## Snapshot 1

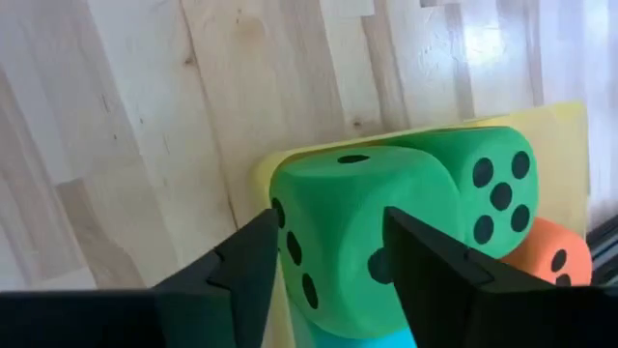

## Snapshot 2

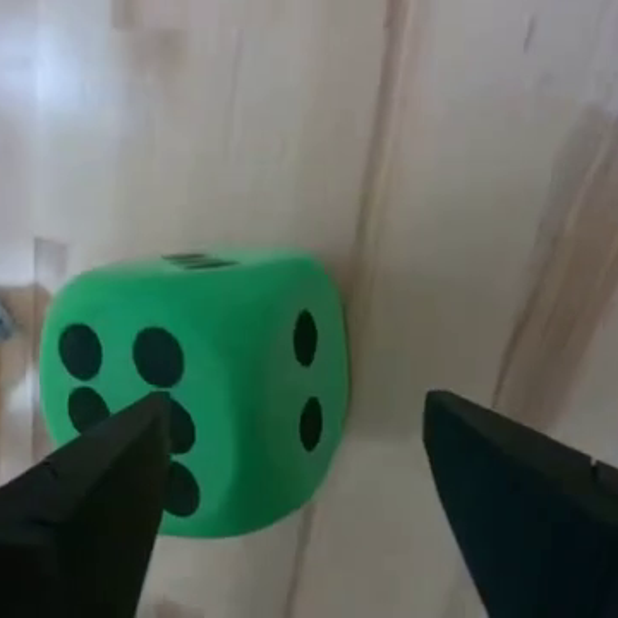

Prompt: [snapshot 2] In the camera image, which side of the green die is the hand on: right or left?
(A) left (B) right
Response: (B)

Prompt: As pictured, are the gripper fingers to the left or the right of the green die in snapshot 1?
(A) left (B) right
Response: (A)

